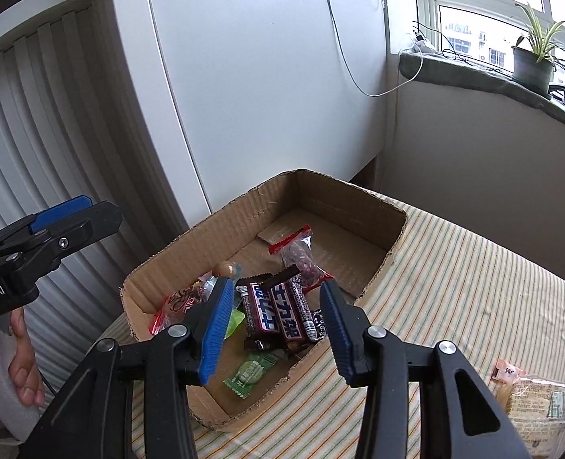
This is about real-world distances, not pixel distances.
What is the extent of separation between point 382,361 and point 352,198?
0.230 meters

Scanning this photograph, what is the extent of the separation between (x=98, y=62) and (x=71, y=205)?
0.229 m

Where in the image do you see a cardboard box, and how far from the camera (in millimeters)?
[377,209], 253 millimeters

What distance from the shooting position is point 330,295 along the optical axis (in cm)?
10.2

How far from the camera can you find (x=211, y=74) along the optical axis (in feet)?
0.765

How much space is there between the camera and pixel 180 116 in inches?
9.08

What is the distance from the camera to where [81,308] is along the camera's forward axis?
0.329m

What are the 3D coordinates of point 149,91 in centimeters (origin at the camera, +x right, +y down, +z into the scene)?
(-12.7, -13.2, 18.5)

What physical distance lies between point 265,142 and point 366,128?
0.364m

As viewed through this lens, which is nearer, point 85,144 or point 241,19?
point 241,19

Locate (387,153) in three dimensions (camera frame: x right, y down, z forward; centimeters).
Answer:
(34.2, -24.3, 72.8)

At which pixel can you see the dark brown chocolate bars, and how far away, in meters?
(277, 313), 0.204 meters

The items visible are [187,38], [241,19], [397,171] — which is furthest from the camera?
[397,171]

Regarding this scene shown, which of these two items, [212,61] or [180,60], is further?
[212,61]

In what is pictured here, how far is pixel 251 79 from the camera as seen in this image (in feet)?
0.908

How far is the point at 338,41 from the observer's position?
36.0 centimetres

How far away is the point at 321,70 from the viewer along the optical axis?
1.203ft

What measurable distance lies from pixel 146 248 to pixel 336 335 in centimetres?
41.6

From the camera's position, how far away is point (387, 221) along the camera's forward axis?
248 millimetres
